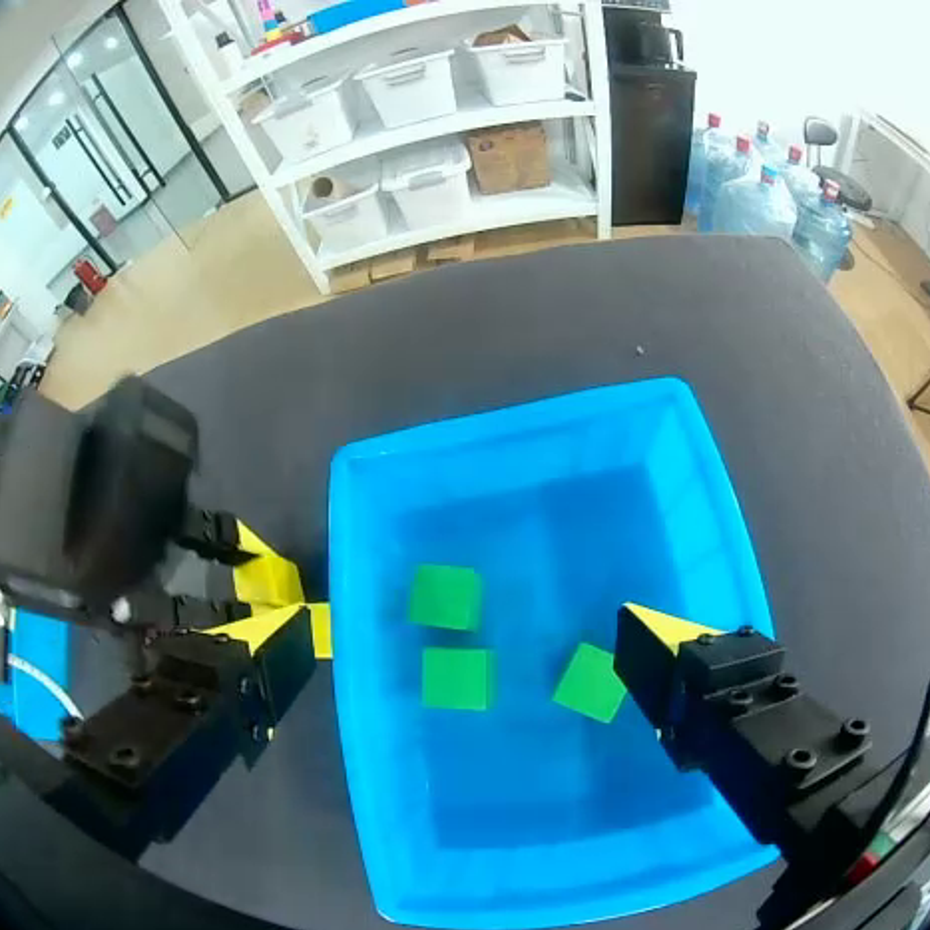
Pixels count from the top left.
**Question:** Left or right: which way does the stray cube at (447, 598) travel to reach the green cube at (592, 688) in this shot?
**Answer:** right

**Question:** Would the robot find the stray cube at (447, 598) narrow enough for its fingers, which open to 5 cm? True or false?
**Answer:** true

